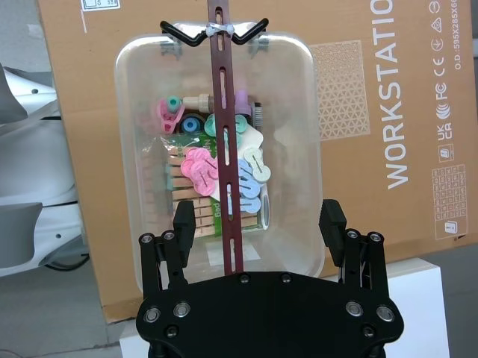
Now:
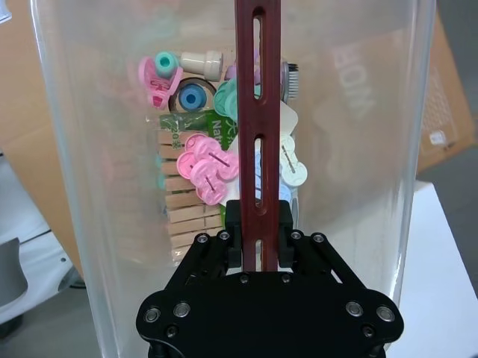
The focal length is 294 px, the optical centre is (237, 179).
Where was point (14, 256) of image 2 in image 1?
[34, 220]
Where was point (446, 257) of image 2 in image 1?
[435, 340]
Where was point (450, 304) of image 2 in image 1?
out of view
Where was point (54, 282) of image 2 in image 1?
[40, 255]
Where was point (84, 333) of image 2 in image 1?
[40, 317]
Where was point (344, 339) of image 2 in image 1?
on the gripper
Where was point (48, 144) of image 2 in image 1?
[108, 125]
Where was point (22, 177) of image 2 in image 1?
[73, 148]
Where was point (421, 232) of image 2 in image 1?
[419, 309]
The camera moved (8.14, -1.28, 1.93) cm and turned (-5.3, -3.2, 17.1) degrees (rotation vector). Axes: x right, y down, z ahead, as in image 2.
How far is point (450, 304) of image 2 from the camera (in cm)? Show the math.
In image 1: out of view, so can't triangulate
Depth by eye ≈ 46.7 cm
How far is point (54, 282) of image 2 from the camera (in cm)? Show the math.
In image 1: (40, 255)
Lens distortion: small
With the camera's turn undone = (40, 255) rotated by (5.3, 3.2, -17.1) degrees = (93, 274)
Parallax in x = 93 − 54 = 39 px
Pixels from centre = 93 − 237 = -144 px
Depth = (focal length × move right − pixels from centre × move ahead) ÷ parallax = (294 × 8.14 − (-144) × 1.93) ÷ 39 = (2393.16 − (-277.92)) ÷ 39 = 2671.08 ÷ 39 = 68.5 cm
